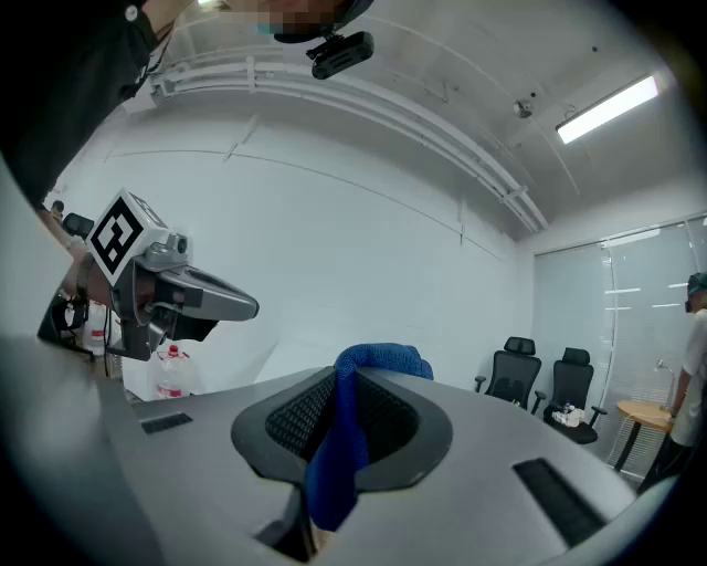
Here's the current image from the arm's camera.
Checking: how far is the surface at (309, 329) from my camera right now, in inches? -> 46in
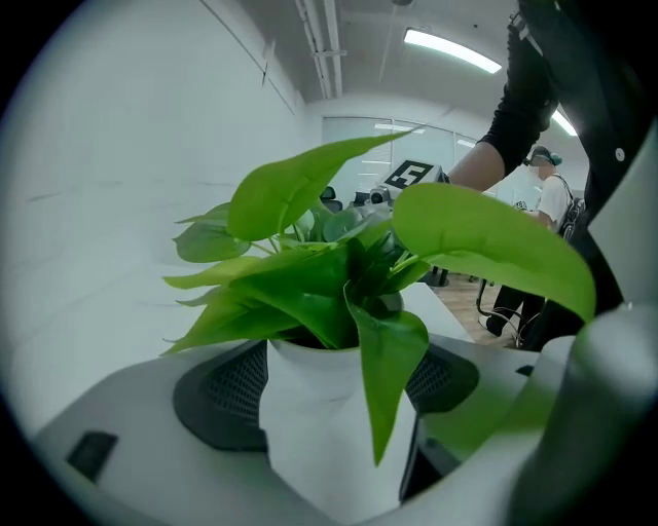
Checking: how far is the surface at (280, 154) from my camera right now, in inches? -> 52in
